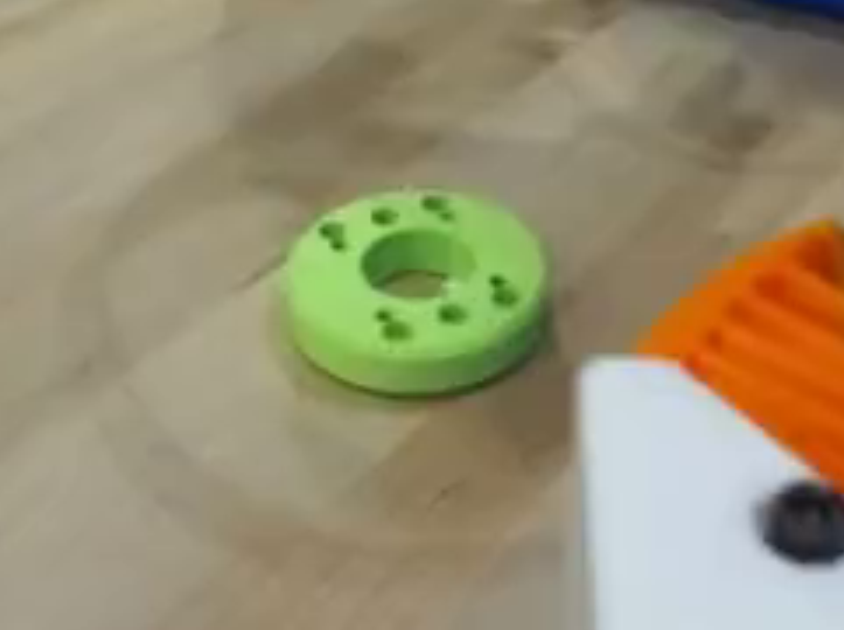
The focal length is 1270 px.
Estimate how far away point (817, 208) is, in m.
0.496
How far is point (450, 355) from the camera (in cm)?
39.6
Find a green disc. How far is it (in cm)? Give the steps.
Position in the image: (418, 267)
Edges: (285, 292), (544, 292)
Apparent size = 544 − 285 = 259 px
True size ≈ 8.5 cm
Distance = focal length × true size ÷ apparent size = 1270 × 8.5 ÷ 259 = 41.7 cm
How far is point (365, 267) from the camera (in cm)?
43.3
